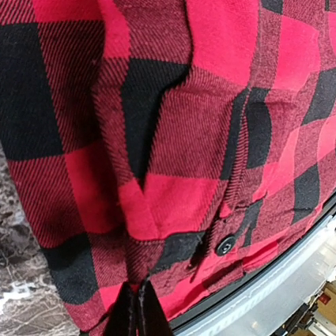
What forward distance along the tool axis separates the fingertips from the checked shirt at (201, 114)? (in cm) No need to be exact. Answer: 2 centimeters
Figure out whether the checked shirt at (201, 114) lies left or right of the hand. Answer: right
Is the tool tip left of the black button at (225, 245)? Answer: yes
